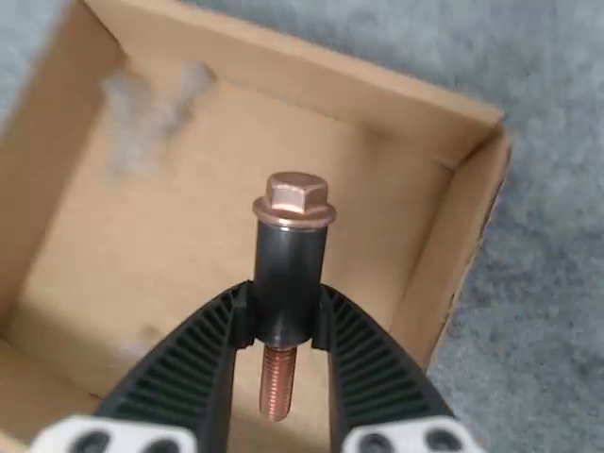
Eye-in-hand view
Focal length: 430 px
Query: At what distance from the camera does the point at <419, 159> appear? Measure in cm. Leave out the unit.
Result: 21.8
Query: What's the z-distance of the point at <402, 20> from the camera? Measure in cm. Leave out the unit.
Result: 22.8
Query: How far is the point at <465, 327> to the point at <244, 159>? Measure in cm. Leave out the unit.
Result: 14.1
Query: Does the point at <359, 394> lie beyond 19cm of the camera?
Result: no
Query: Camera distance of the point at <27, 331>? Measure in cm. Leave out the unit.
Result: 23.9
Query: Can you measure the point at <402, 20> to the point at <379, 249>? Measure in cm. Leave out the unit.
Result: 12.2
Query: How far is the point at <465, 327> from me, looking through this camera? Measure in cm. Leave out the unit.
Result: 21.3
